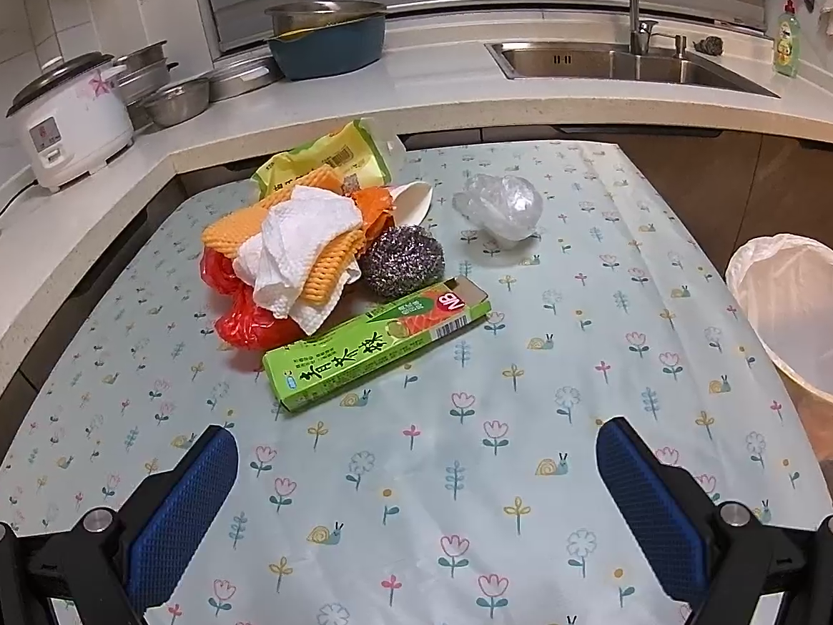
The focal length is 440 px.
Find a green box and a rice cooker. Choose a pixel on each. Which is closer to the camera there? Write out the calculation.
Green box: at (314, 368), depth ≈ 29.3 cm
Rice cooker: at (68, 116), depth ≈ 56.7 cm
Comparison: 29.3 < 56.7
Answer: green box
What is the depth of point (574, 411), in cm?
25.8
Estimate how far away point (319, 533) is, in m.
0.221
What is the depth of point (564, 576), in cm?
18.2
